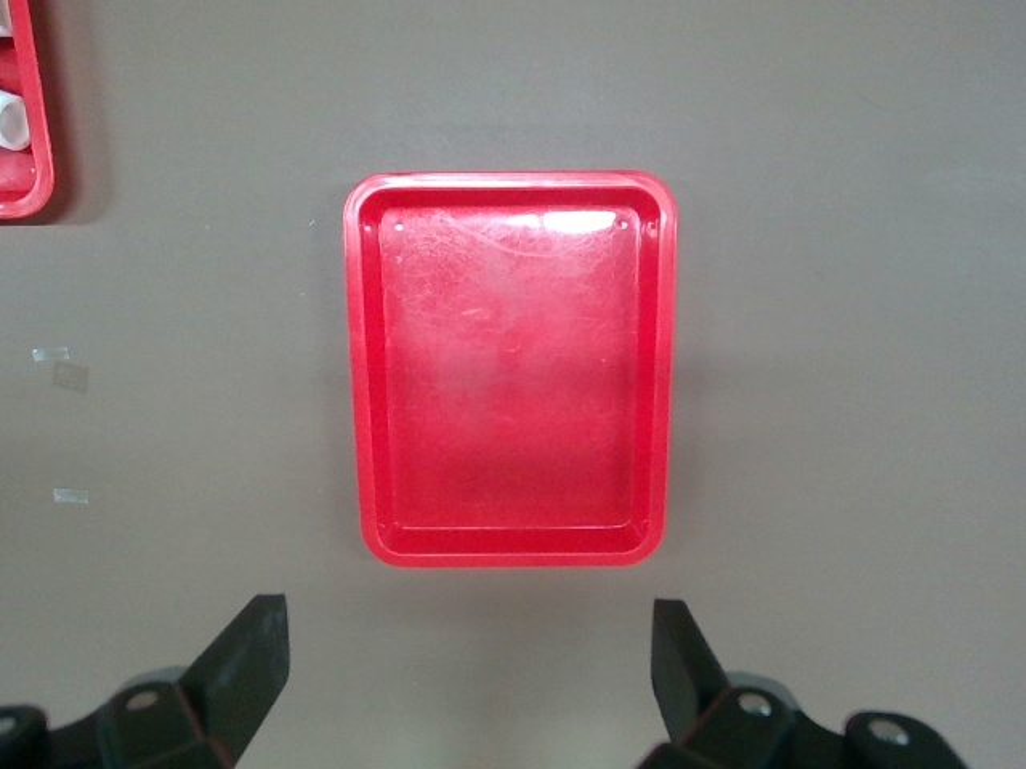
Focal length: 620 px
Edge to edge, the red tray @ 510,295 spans 26.2 cm.
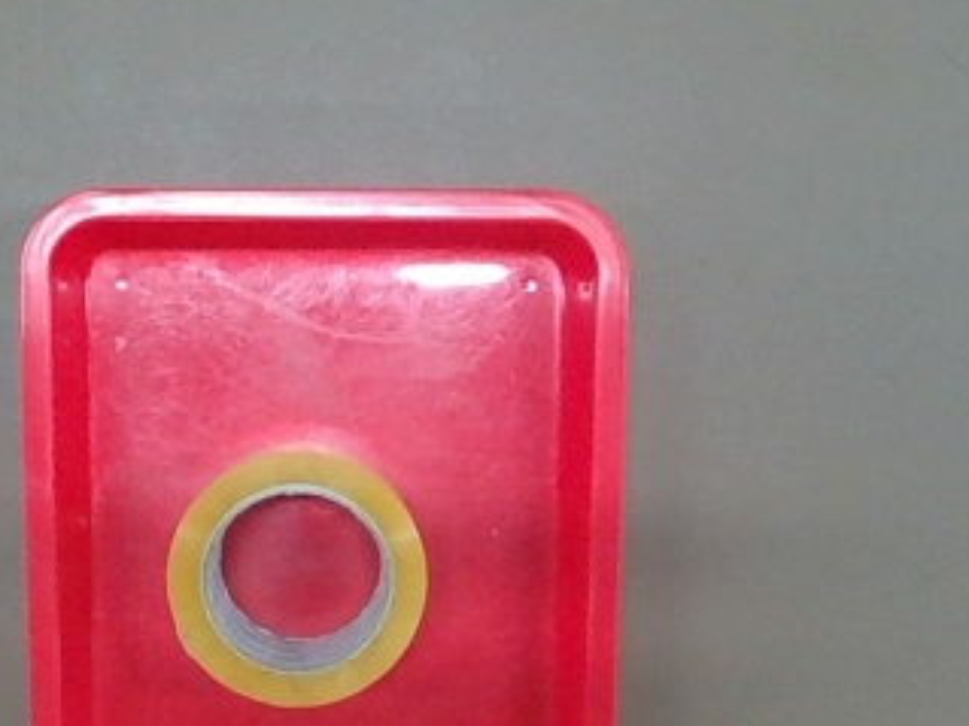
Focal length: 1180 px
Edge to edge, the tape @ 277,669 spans 11.0 cm.
